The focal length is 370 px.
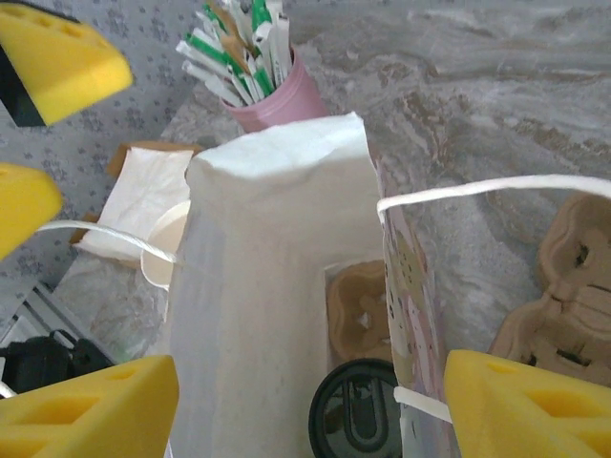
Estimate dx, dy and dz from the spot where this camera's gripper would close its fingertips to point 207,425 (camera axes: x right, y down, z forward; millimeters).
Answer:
(-55, 70, 107)

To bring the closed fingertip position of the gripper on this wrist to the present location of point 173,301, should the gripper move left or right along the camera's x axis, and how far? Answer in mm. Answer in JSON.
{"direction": "left", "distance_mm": 73}

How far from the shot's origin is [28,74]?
18.3cm

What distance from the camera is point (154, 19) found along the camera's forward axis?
73.9 centimetres

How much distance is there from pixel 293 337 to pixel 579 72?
45.7 cm

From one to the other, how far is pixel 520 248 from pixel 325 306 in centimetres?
21.4

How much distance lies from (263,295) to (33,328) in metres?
0.600

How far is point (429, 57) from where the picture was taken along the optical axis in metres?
0.551

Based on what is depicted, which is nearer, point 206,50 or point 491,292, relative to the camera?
point 491,292

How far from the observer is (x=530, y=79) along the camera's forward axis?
466 millimetres

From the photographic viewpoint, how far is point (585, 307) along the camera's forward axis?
278 mm

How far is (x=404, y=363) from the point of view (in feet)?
0.475

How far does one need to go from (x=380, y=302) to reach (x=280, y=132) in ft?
0.849

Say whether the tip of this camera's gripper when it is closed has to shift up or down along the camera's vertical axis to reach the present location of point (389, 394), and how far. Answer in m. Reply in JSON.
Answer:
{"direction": "down", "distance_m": 0.078}

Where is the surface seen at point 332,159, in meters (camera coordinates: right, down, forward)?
(0.016, -0.044, 0.236)

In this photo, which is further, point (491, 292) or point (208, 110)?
point (208, 110)

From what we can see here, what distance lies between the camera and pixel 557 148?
416 mm

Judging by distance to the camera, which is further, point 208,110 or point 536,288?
point 208,110

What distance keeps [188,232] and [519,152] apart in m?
0.392

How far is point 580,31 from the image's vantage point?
46.6cm

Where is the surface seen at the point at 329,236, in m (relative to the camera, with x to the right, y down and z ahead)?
(0.021, 0.006, 0.346)

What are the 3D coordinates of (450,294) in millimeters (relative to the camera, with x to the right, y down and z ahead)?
(153, 69, 397)

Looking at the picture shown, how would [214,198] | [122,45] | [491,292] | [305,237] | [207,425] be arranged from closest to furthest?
[207,425]
[214,198]
[305,237]
[491,292]
[122,45]

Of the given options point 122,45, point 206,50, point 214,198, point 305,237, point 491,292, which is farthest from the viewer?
point 122,45

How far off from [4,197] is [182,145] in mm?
569

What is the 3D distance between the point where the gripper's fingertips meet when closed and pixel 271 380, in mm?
198

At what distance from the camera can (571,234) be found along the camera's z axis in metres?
0.308
